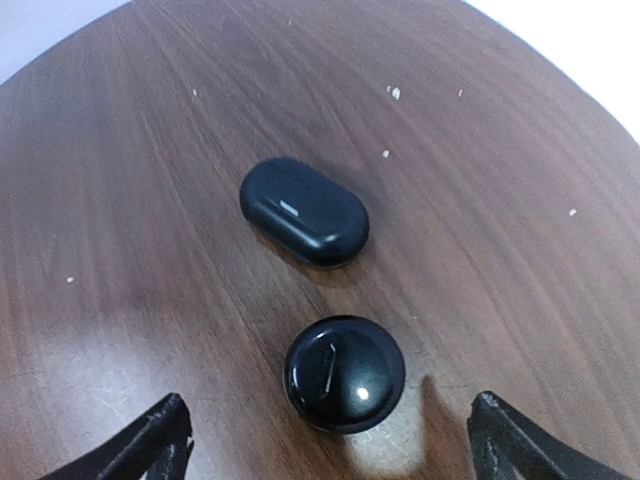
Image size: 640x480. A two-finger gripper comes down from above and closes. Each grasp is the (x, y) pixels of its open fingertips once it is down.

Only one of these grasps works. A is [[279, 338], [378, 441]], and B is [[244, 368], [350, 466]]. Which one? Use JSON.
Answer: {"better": "A", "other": "slips"}

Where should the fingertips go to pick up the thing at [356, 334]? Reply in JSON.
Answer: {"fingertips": [[293, 313], [397, 437]]}

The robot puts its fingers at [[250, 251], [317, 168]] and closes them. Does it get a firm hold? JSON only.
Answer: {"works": true}

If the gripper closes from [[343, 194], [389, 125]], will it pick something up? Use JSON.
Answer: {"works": false, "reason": "finger_hits_object"}

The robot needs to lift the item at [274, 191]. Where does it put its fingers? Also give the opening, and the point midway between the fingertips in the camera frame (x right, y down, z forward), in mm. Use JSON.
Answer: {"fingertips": [[265, 267], [340, 177]], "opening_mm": 61, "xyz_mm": [-10, -9, 165]}

